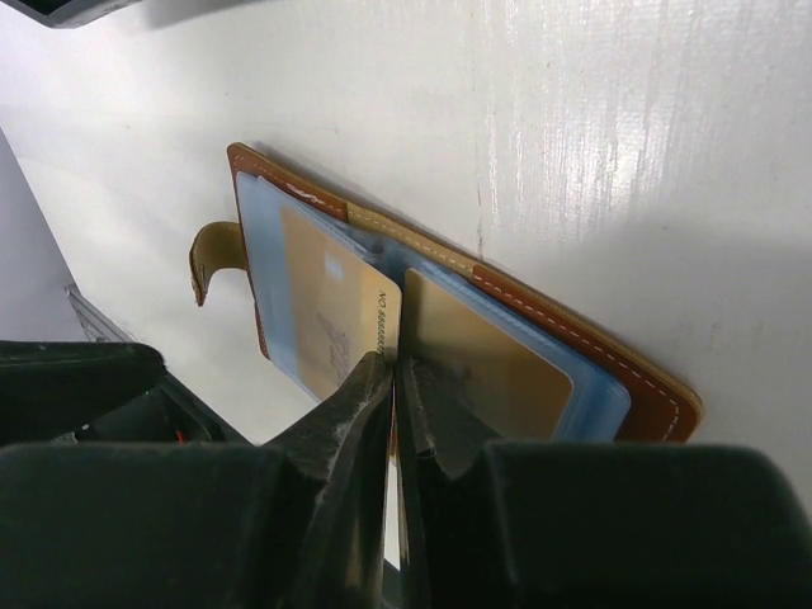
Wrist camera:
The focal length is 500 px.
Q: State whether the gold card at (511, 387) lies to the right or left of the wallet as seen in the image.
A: right
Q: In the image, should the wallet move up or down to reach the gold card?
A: down
